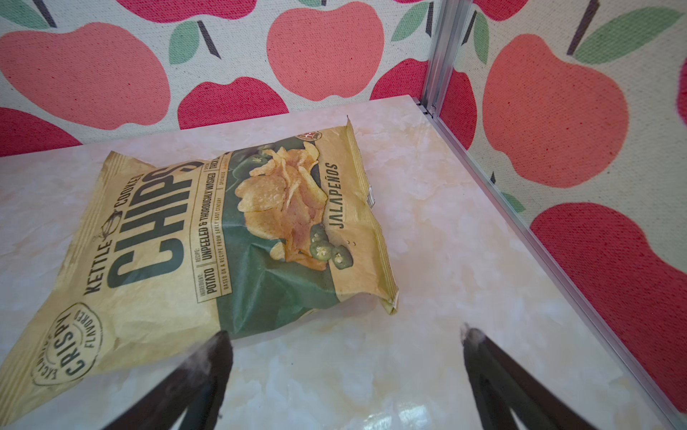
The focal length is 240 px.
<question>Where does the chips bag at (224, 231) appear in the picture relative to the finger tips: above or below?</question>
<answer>Above.</answer>
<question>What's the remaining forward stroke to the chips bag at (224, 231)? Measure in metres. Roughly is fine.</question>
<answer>About 0.09 metres.</answer>
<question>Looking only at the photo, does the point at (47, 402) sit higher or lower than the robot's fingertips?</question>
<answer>Lower.</answer>
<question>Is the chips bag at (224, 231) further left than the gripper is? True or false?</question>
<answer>True.</answer>
